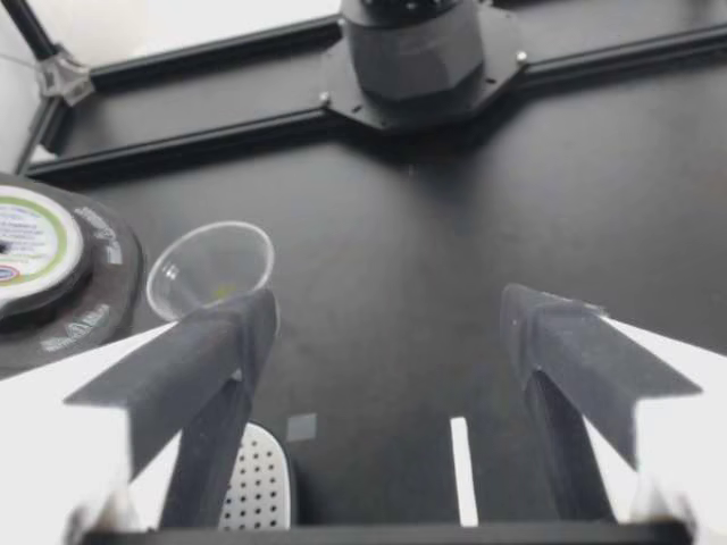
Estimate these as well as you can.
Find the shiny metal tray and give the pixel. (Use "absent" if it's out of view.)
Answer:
absent
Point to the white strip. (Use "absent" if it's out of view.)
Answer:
<461, 470>
